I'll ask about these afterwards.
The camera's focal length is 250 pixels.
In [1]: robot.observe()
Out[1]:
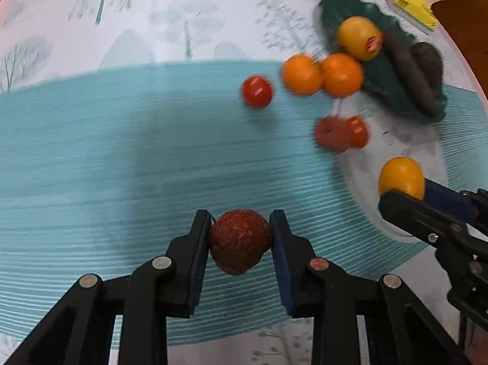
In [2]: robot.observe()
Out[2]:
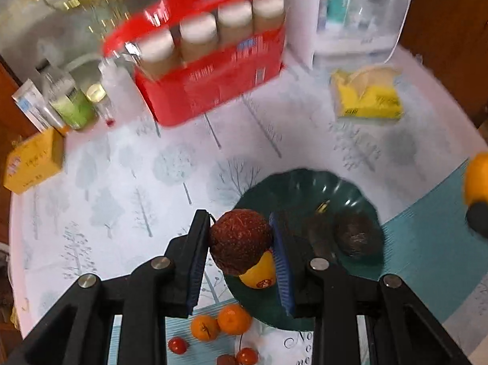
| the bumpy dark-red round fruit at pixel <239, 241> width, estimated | 3.1 centimetres |
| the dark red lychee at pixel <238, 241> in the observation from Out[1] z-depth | 10.4 centimetres |
